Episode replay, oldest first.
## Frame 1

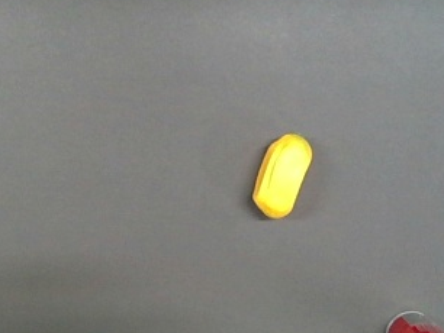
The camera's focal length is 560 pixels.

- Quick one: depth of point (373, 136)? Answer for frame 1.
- 57.7 cm.
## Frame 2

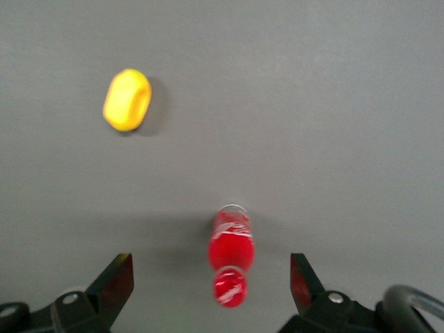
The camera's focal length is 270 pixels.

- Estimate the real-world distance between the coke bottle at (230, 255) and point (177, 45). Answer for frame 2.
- 28.3 cm.
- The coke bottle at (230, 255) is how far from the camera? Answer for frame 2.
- 25.3 cm.
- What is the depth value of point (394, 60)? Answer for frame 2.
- 36.4 cm.
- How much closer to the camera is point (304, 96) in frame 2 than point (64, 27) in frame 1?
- 17.2 cm.
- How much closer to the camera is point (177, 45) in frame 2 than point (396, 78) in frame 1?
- 20.9 cm.
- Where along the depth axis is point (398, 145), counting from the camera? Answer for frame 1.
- 58.0 cm.
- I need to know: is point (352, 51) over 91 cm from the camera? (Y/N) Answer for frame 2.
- N.
